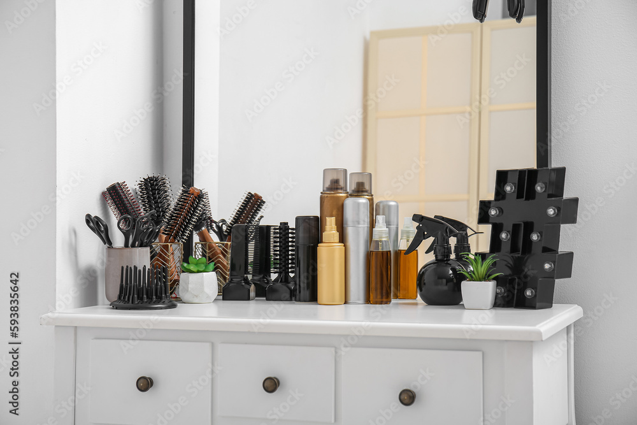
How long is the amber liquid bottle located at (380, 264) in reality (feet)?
roughly 0.5 feet
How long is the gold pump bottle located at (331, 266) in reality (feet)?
roughly 0.5 feet
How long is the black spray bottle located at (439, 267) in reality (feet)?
roughly 0.6 feet
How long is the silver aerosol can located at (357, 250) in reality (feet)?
roughly 0.7 feet
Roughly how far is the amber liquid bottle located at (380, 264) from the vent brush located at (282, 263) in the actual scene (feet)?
roughly 0.7 feet
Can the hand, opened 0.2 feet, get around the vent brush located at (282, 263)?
yes
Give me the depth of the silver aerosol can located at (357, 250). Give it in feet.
roughly 5.5 feet
